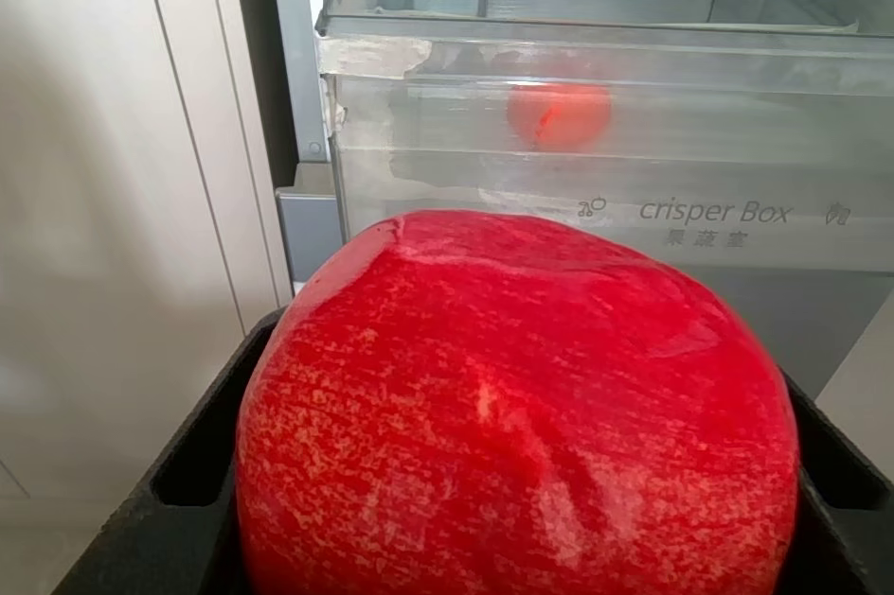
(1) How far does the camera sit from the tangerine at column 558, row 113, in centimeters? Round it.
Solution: 33 cm from the camera.
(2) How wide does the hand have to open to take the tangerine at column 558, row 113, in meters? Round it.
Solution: Probably around 0.04 m.
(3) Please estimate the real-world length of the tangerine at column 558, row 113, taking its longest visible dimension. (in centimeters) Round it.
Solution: 6 cm or so.
